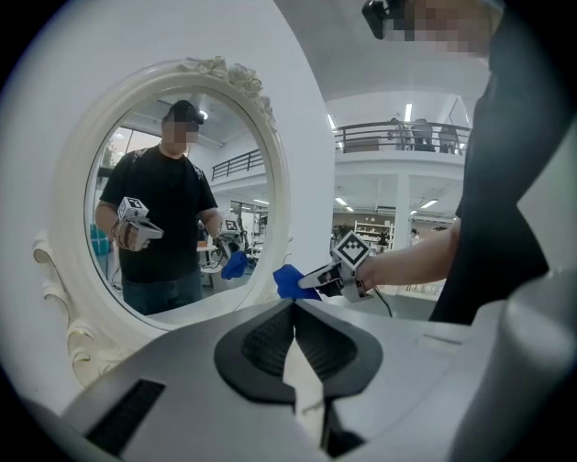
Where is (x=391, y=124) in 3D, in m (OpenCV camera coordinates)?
(2.280, -2.399, 2.188)

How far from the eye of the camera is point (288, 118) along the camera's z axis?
0.458 meters

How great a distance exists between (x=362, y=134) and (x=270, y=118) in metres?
3.551

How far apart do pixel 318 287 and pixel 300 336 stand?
0.243 metres

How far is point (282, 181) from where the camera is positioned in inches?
17.34

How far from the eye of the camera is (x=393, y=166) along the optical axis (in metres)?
2.237

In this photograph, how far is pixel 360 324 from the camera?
6.2cm

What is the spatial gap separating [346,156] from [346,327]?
335.2 centimetres

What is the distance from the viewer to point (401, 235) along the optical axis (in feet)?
7.242

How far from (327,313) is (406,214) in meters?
3.056

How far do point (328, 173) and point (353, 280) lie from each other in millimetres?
906

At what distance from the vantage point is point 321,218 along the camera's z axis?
88.7 centimetres

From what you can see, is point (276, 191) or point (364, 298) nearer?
point (364, 298)

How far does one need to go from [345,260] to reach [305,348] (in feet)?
0.754

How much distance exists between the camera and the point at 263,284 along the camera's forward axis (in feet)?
1.391

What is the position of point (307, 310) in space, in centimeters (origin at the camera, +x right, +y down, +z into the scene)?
(1.3, 5.5, 8.7)

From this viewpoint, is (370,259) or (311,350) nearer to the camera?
(311,350)

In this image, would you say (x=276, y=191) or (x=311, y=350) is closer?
(x=311, y=350)

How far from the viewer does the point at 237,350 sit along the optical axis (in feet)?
0.151

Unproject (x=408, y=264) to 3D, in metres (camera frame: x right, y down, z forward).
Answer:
(0.276, 0.077, 0.253)

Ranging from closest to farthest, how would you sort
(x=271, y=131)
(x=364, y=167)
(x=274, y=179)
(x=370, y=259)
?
(x=370, y=259)
(x=271, y=131)
(x=274, y=179)
(x=364, y=167)

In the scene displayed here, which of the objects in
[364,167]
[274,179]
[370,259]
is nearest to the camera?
[370,259]

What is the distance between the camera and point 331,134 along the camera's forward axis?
1040 millimetres
